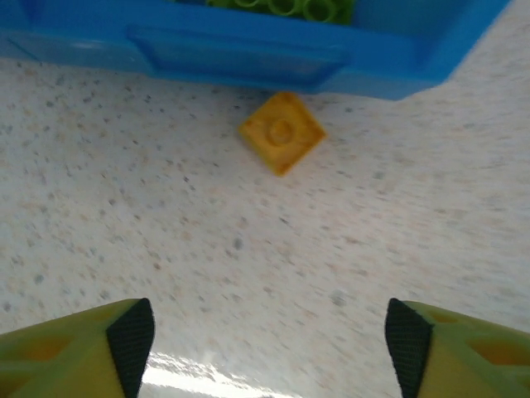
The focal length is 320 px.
### Should a person facing the camera turn left to look at the blue tray seen at x=402, y=46?
yes

### Left or right: which direction should I push the blue tray seen at x=402, y=46 to close its gap with the photo's centre line?
left

